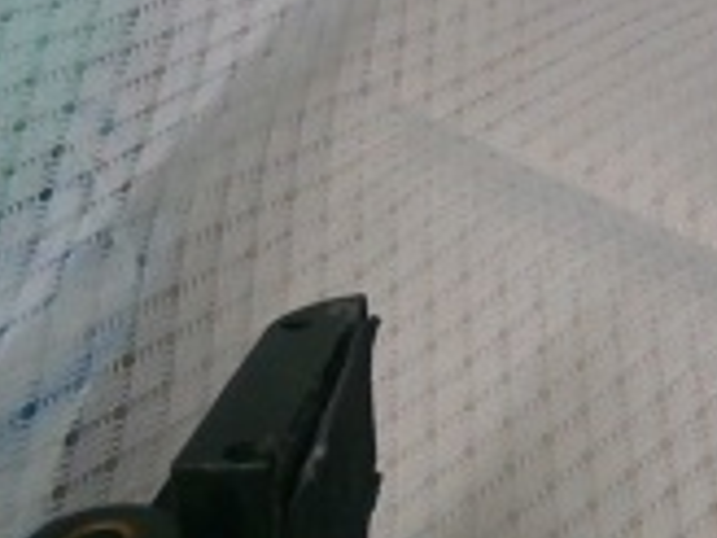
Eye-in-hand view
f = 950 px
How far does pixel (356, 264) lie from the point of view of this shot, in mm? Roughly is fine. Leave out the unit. 169
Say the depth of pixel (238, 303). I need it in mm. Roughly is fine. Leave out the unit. 166
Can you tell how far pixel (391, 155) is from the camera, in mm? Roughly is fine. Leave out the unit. 181
